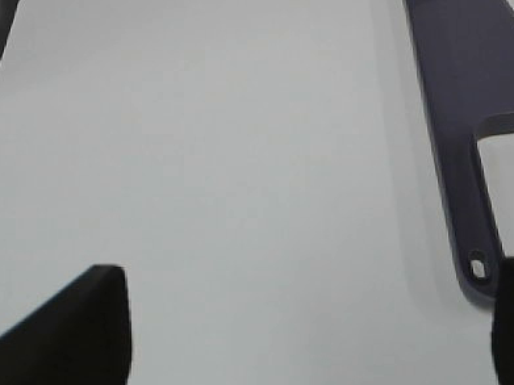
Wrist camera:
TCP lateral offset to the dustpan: right by 14.3cm
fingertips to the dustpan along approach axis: 37.0cm
